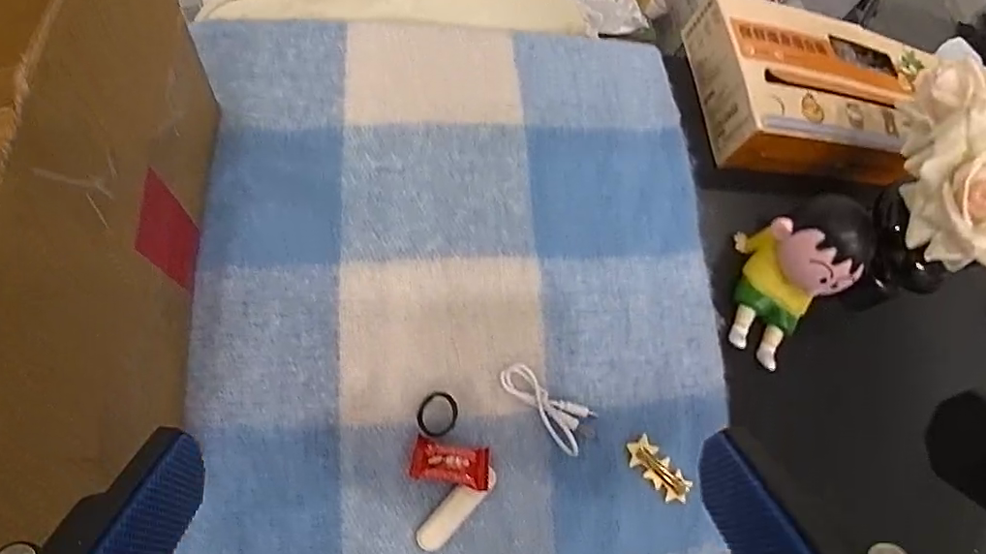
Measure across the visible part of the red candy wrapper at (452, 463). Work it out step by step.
Real size ≈ 4.7 cm
Edge pixels: (410, 456), (489, 470)
Size in the image = √((489 − 410)² + (470 − 456)²) = 80 px
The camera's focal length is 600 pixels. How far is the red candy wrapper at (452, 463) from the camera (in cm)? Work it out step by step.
Depth = focal length × real size / size in the image = 600 × 4.7 / 80 = 35.2 cm
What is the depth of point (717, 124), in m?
0.44
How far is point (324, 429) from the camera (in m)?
0.34
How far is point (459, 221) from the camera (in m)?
0.39
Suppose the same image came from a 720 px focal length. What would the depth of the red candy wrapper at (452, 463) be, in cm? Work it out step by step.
Depth = focal length × real size / size in the image = 720 × 4.7 / 80 = 42.3 cm
